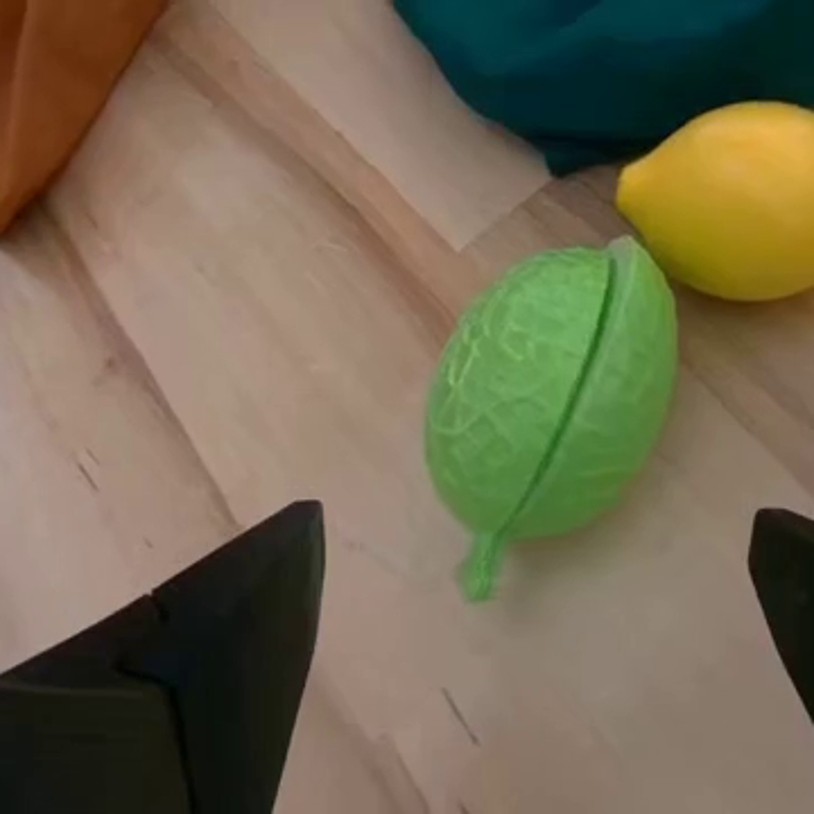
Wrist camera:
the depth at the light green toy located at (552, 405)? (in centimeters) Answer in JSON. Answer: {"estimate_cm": 14.1}
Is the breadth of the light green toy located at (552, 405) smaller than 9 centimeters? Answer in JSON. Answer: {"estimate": true}
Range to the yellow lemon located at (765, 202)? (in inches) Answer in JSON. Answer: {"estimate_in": 6.1}
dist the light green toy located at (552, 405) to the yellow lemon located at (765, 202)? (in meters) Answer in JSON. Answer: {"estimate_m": 0.066}
